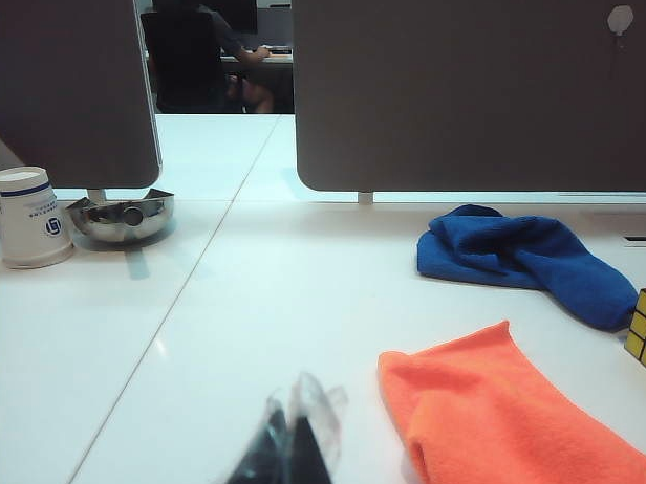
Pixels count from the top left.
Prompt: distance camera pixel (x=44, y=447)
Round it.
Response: 0.31 metres.

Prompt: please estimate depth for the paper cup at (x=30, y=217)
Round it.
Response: 0.52 metres.

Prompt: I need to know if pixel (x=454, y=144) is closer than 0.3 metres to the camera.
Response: No.

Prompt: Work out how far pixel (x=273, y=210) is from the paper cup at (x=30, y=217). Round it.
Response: 0.30 metres.

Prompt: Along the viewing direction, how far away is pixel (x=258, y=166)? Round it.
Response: 0.90 metres.

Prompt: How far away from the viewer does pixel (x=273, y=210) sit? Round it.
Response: 0.69 metres.

